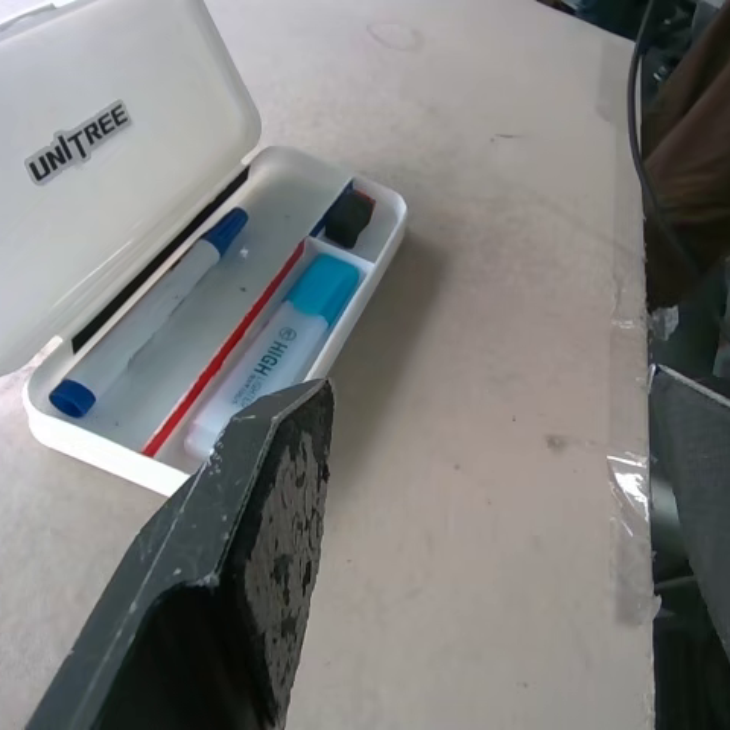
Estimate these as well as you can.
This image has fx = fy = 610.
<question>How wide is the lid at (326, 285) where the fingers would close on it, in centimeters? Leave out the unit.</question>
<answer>2.4</answer>
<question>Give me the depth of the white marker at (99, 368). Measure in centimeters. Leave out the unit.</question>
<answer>21.2</answer>
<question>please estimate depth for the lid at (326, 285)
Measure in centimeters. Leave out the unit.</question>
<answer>26.9</answer>
